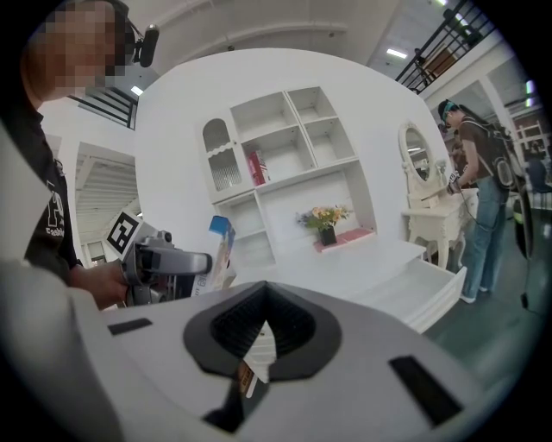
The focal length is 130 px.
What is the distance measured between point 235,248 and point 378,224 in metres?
0.994

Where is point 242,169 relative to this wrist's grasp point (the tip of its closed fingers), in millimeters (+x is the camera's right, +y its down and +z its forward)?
(-172, -365, 645)

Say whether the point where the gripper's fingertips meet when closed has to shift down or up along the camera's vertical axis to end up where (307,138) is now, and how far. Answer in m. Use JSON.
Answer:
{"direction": "up", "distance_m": 0.563}

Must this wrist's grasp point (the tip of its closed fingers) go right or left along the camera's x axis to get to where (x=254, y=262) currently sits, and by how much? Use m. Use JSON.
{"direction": "left", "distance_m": 0.130}

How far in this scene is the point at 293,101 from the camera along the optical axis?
0.799 metres

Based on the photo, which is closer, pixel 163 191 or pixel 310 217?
pixel 310 217

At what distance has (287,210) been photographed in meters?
1.007

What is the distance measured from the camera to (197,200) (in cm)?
106.8

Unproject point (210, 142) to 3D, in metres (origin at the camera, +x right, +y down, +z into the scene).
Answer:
(-0.432, -0.557, 0.789)

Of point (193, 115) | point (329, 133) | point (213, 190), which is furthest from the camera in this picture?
point (193, 115)

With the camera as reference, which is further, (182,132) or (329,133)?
(182,132)

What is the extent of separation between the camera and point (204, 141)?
29.93 inches

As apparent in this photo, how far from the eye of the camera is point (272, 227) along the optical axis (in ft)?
3.371

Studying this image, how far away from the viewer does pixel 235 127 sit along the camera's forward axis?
29.15 inches

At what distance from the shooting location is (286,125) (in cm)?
93.4

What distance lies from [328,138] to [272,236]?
922mm

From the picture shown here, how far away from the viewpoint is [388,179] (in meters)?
0.909

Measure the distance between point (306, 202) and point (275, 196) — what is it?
0.809 feet

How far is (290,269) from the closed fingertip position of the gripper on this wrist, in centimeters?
66.4

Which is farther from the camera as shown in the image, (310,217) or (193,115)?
(193,115)

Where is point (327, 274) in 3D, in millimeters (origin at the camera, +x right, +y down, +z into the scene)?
(256, 251, 555)

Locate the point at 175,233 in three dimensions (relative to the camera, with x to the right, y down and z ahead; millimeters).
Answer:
(-958, 124, 1120)

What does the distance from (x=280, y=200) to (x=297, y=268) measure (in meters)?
0.531

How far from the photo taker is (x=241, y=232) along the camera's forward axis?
3.493 ft

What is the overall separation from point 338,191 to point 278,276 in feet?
2.574

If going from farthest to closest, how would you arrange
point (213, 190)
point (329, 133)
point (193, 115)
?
point (193, 115) → point (329, 133) → point (213, 190)

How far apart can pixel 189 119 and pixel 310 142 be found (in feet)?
4.135
